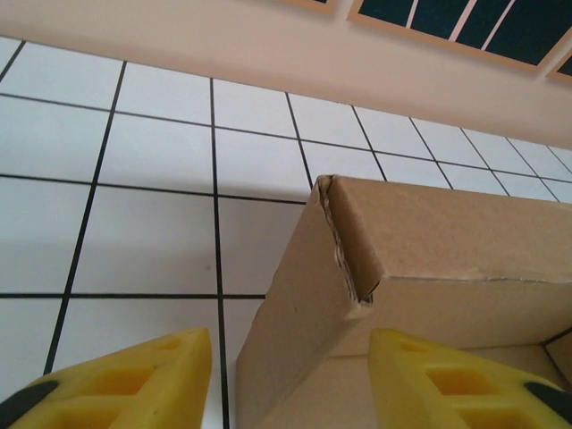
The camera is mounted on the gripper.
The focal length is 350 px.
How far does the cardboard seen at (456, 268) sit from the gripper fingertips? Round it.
about 5 centimetres
